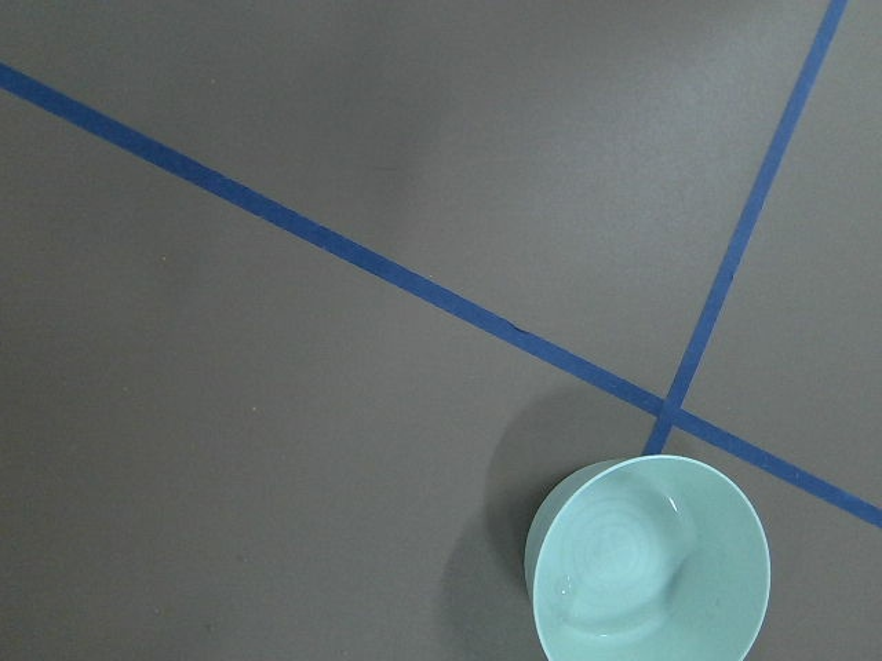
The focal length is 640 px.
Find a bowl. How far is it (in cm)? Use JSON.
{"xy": [648, 565], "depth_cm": 33.3}
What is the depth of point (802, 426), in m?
0.354
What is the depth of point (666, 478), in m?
0.317
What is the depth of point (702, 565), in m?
0.329
